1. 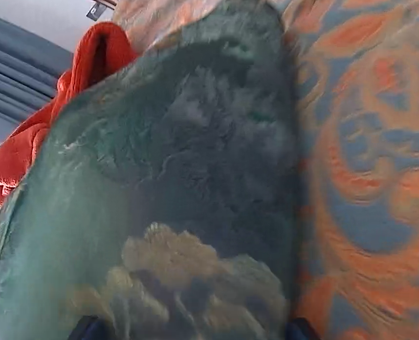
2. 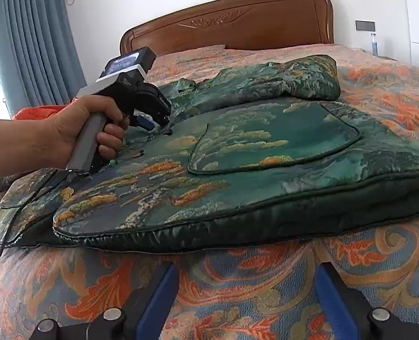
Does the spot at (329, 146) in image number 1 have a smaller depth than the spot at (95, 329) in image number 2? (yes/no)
No.
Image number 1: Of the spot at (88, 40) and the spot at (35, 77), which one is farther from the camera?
The spot at (35, 77).
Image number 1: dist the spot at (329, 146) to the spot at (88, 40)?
58.4 cm.
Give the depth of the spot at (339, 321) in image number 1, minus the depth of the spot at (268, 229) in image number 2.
-2.8 cm.
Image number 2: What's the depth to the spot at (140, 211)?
14.4 cm.
